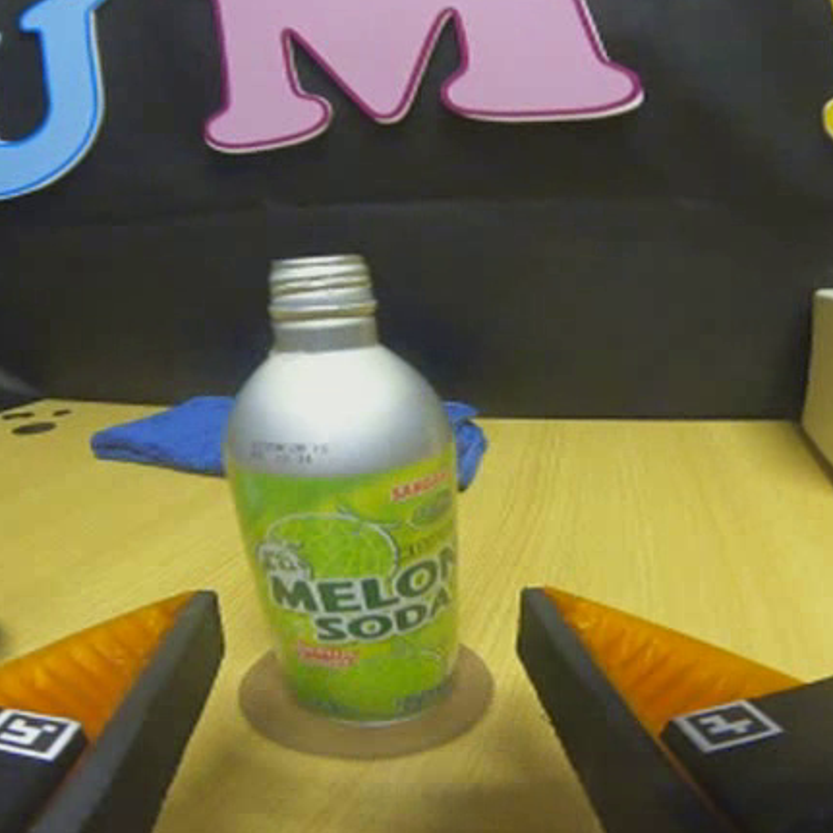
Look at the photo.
Set the gripper width for the bottle: how wide is it?
=> 5.9cm.
For the log: distance between the bottle at (337,435) and the pale round coaster at (304,729)?
=> 12.8cm.
